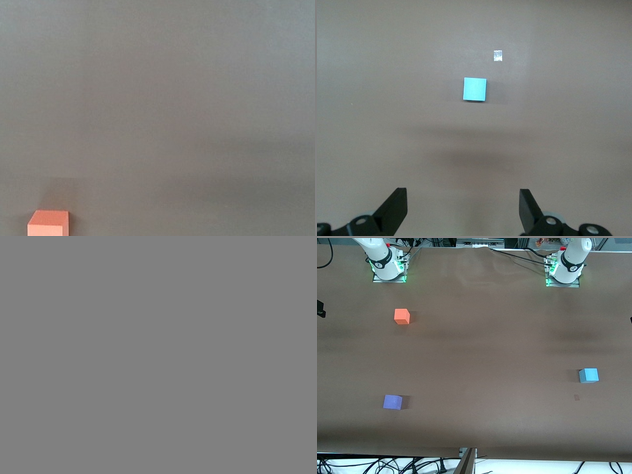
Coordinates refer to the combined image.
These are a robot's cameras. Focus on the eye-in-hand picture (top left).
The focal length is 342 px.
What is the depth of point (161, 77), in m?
0.580
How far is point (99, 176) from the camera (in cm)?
61.9
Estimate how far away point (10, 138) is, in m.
0.602
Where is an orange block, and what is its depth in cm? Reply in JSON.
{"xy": [48, 234], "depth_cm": 58.1}
